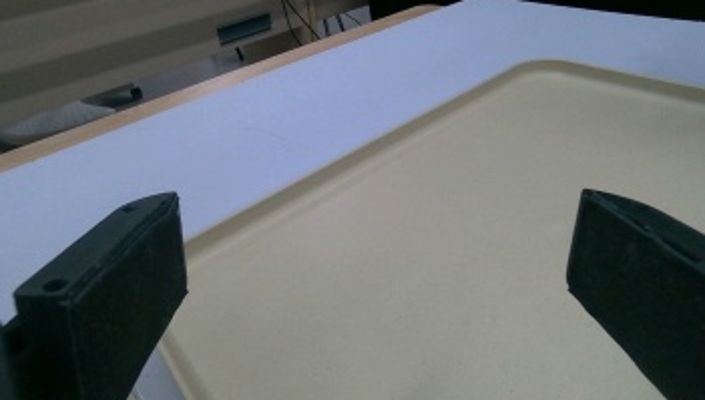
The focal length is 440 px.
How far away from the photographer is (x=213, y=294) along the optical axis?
0.697 feet

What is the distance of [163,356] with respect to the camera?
0.173 meters

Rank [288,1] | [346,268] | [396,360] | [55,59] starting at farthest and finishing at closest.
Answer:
[288,1] → [55,59] → [346,268] → [396,360]

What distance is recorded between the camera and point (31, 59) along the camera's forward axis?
1.124 m

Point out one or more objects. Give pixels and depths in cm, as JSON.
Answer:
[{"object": "bare tray", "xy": [525, 125], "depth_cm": 32.0}]

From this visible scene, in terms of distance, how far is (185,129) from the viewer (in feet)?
1.204

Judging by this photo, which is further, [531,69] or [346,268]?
[531,69]

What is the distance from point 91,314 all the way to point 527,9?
0.609 meters

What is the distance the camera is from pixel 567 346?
0.587ft

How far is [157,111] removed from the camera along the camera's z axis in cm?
44.6

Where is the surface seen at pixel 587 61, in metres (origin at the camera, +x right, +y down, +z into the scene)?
(0.214, -0.127, 0.404)

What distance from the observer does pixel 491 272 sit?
0.213 metres

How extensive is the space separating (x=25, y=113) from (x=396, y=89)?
4.107ft

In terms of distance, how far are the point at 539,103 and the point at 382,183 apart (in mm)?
158

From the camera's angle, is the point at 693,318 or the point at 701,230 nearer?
the point at 693,318

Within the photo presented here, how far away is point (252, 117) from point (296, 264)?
192mm

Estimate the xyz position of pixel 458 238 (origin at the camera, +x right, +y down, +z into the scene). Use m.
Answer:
(0.055, 0.020, 0.233)

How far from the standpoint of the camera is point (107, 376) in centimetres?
6.6
